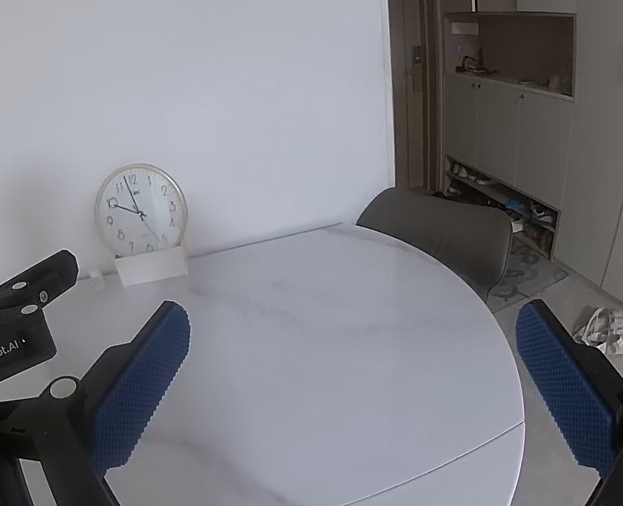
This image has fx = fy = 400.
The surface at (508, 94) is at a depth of 78.7 in.
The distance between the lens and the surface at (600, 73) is 52.1 in.
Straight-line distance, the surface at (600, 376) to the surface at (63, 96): 41.8 in.
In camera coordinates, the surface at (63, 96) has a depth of 30.9 in.
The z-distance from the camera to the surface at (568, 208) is 71.3 in.
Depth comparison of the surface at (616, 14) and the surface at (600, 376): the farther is the surface at (616, 14).
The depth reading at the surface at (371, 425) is 23.1 in.
